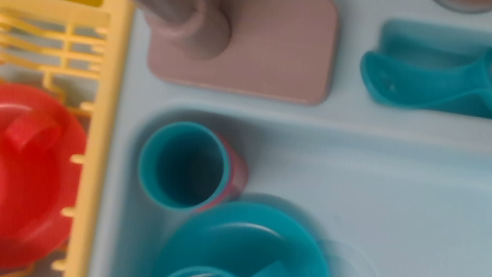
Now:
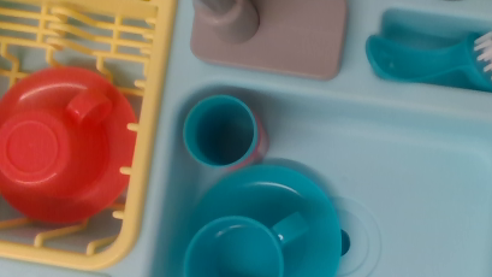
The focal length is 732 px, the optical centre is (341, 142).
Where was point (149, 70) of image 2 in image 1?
[100, 90]
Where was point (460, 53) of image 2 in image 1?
[476, 74]
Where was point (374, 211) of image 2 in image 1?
[371, 258]
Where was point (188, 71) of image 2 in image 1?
[144, 92]
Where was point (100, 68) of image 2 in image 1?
[48, 85]
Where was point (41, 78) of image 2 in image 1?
out of view
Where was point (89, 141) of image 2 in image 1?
[32, 173]
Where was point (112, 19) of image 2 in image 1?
[63, 28]
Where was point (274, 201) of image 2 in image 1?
[253, 245]
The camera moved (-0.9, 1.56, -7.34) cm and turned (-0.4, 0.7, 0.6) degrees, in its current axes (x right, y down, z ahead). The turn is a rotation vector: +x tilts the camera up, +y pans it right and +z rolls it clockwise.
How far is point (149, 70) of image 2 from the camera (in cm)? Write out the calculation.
In image 1: (100, 90)
Lens distortion: small
Without the rotation = (100, 90) rotated by (0.4, -0.7, -0.6) degrees = (89, 87)
Parallax in x = 89 − 149 = -60 px
Pixels from centre = 89 − 341 = -252 px
Depth = (focal length × move right − pixels from centre × move ahead) ÷ parallax = (732 × (-0.9) − (-252) × (-7.34)) ÷ (-60) = (-658.8 − 1849.68) ÷ (-60) = -2508.48 ÷ (-60) = 41.8 cm
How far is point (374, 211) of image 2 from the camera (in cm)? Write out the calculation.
In image 1: (371, 258)
Lens distortion: small
Without the rotation = (371, 258) rotated by (0.4, -0.7, -0.6) degrees = (363, 252)
Parallax in y = 252 − 211 = 41 px
Pixels from centre = 252 − 142 = 110 px
Depth = (focal length × move down − pixels from centre × move ahead) ÷ parallax = (732 × 1.56 − 110 × (-7.34)) ÷ 41 = (1141.92 − (-807.4)) ÷ 41 = 1949.32 ÷ 41 = 47.5 cm
